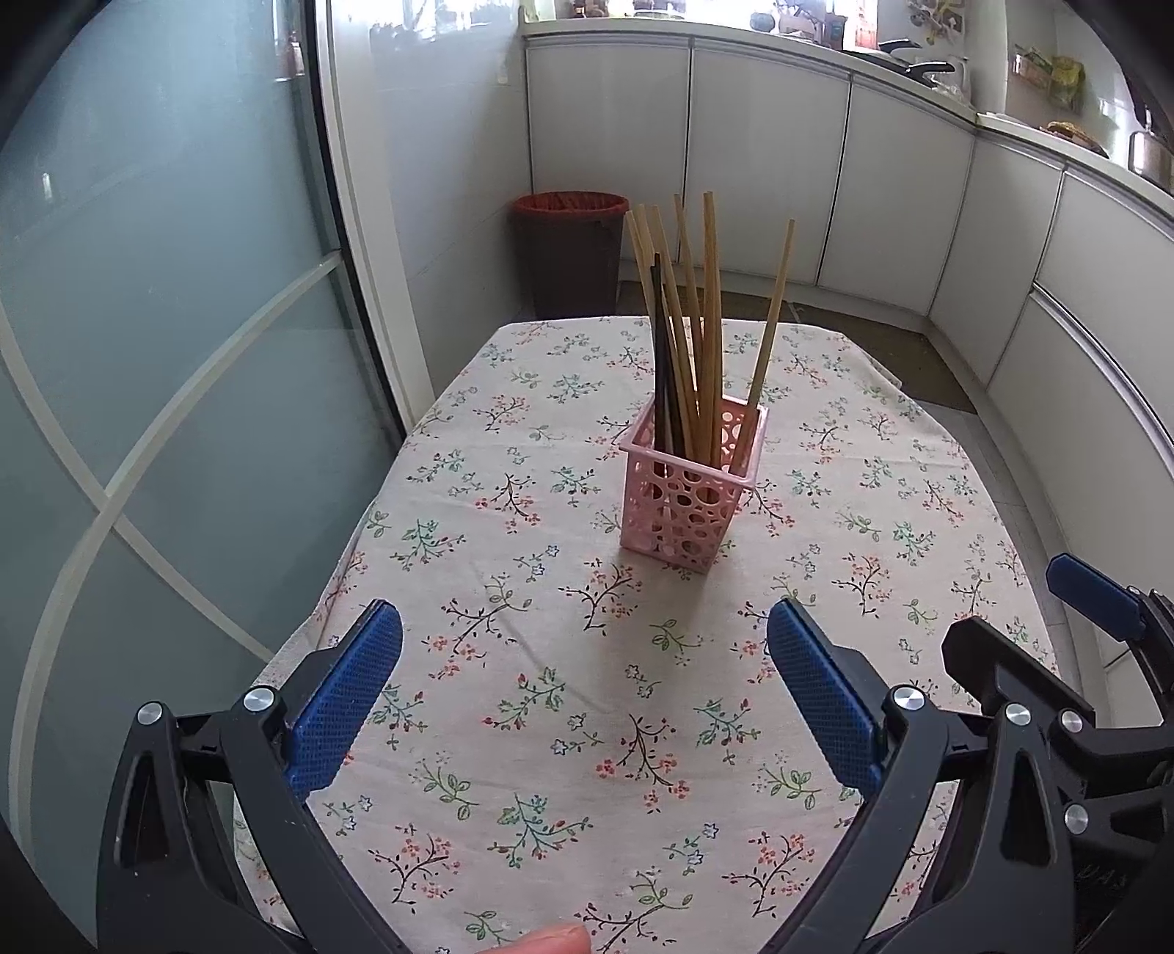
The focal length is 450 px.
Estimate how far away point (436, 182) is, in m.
0.584
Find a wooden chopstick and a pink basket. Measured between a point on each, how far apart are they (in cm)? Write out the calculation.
Wooden chopstick: pixel (756, 392), depth: about 26.9 cm
Pink basket: pixel (679, 505), depth: about 26.7 cm
Offset in the image plane: about 8.8 cm
Depth offset = 26.9 - 26.7 = 0.2 cm
Total distance = sqrt(offset in the image plane^2 + depth offset^2) = sqrt(8.8^2 + 0.2^2) = 8.8 cm
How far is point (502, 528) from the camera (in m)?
0.339
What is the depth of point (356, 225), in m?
0.288
